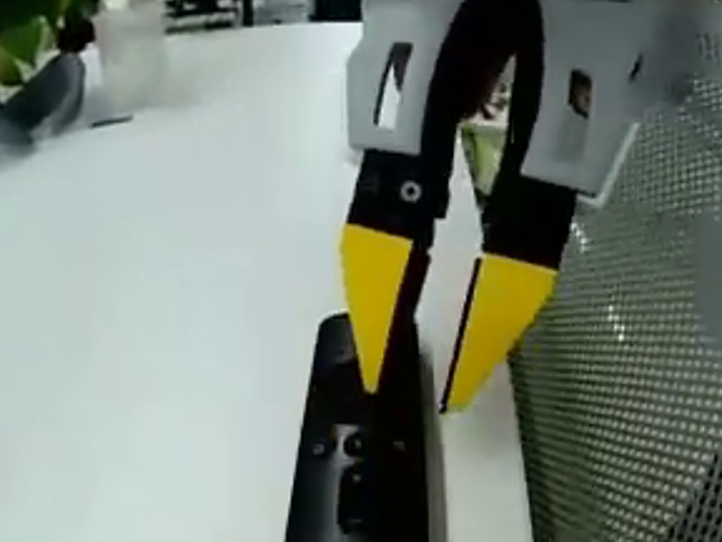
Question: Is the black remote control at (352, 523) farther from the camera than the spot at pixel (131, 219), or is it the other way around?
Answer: It's the spot at pixel (131, 219).

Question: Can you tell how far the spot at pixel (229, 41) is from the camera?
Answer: It's about 1.083 metres away.

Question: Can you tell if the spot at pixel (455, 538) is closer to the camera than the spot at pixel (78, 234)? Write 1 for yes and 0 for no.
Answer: 1

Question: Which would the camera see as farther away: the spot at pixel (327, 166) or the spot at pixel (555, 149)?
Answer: The spot at pixel (327, 166) is further away.

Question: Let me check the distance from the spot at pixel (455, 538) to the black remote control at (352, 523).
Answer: Looks like 0.041 metres.

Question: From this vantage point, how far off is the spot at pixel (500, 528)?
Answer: About 0.139 metres from the camera.

